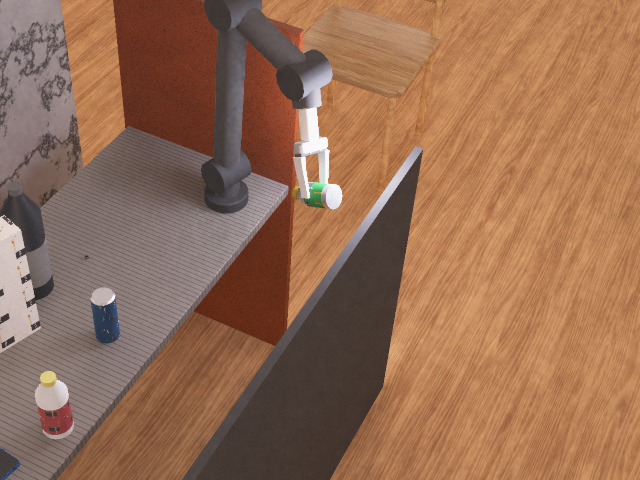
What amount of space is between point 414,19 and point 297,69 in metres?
2.471

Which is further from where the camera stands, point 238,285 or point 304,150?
point 238,285

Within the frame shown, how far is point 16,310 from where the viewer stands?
215.0 centimetres

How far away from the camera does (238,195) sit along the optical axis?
2549 millimetres

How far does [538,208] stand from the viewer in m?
3.647

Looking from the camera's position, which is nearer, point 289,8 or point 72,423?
point 72,423

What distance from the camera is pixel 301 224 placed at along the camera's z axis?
138.22 inches

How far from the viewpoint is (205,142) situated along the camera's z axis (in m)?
2.680

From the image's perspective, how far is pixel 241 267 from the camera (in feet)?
9.654

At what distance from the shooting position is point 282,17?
14.659 ft

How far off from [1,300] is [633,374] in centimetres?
195.3

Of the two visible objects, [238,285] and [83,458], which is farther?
[238,285]

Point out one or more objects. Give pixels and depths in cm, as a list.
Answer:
- bottle (32, 237): 217.4 cm

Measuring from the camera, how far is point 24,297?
2.147m

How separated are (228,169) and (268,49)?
39.5 cm

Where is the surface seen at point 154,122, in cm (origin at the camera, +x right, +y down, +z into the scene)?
(-45.0, -32.0, 272.3)

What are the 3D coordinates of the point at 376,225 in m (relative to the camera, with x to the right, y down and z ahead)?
(0.126, -0.032, 2.228)

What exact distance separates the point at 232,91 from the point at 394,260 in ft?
1.969
